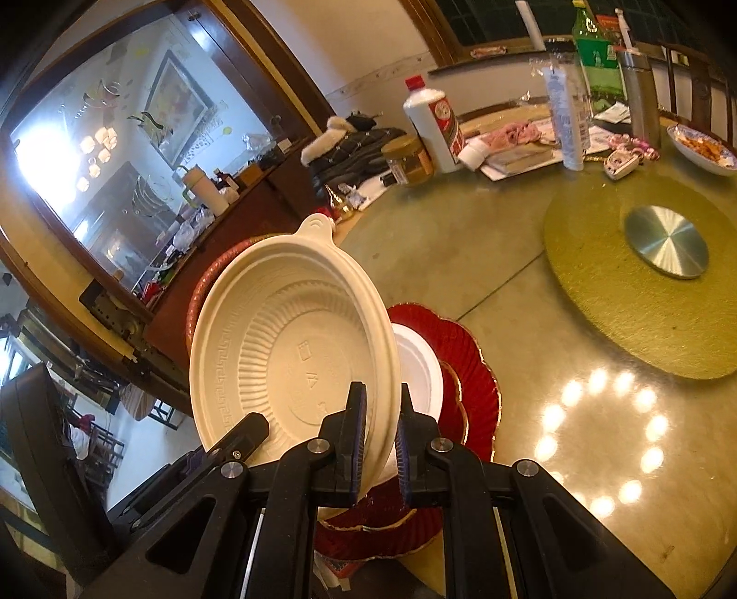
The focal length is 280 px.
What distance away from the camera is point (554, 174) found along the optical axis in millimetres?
326

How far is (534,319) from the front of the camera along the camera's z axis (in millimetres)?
250

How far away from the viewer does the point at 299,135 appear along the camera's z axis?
1.332 m

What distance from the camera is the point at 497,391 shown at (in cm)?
15.3

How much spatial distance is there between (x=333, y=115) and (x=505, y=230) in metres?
1.585

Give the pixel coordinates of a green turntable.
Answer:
(645, 277)

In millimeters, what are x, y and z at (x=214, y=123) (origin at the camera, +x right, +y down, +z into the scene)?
(-818, -980, 1010)

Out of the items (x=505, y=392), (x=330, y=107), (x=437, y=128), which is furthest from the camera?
(x=330, y=107)

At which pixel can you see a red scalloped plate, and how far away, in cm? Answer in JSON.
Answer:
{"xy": [465, 360], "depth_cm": 18.2}

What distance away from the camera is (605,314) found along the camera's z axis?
0.630 ft

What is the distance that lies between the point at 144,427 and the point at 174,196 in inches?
98.17

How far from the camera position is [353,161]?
1.894 ft

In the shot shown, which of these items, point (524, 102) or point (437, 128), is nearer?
point (437, 128)

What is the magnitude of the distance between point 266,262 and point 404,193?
408 millimetres

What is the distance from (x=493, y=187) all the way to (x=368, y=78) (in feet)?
5.127

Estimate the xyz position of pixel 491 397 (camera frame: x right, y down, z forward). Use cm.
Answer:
(6.9, 4.8, 15.6)

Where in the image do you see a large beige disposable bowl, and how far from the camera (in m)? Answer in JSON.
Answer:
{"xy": [295, 350], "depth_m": 0.175}

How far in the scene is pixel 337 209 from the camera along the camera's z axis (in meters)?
0.554

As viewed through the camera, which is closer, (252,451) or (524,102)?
(252,451)

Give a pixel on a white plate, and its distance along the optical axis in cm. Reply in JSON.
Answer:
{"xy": [419, 364], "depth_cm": 19.5}

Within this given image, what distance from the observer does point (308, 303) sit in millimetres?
166
